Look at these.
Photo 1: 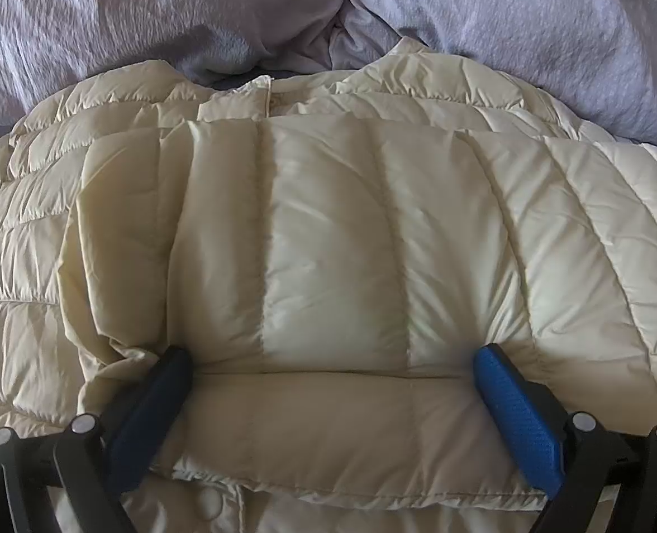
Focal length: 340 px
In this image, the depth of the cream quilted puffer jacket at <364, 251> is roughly 10 cm.
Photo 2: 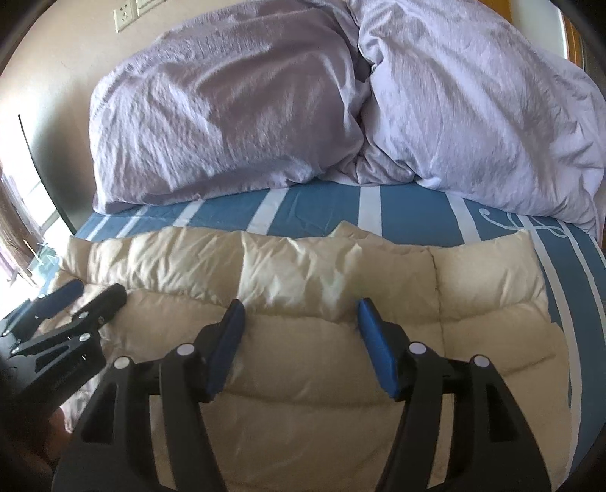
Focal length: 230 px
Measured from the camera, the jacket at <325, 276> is 11 cm away.
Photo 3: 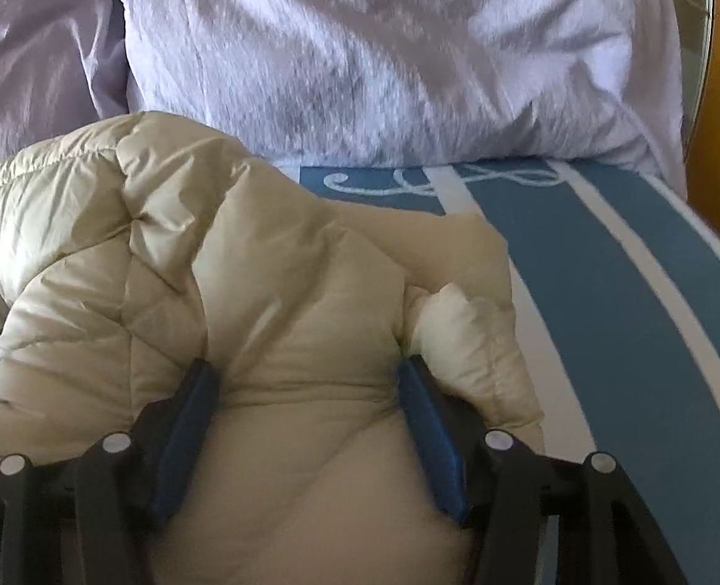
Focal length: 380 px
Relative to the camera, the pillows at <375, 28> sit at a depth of 22 cm.
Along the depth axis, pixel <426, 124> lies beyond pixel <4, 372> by 18 cm.
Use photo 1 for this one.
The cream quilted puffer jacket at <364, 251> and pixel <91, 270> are 8 cm apart.
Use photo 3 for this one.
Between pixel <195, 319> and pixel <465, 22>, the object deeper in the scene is pixel <465, 22>.
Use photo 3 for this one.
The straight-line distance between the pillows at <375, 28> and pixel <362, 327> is 23 cm.
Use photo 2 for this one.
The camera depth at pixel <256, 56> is 23 cm.
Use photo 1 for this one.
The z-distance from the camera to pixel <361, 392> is 9 cm.
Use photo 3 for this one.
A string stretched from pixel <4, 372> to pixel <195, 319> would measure 7 cm.
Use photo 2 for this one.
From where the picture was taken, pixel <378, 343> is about 8 cm away.
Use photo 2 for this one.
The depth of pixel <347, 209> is 28 cm.
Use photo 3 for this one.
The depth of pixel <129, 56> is 23 cm.
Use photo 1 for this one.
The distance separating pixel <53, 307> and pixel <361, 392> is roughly 14 cm.
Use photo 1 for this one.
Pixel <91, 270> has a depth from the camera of 8 cm.
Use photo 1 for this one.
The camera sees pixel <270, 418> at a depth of 8 cm.
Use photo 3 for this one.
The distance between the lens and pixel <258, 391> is 10 cm.
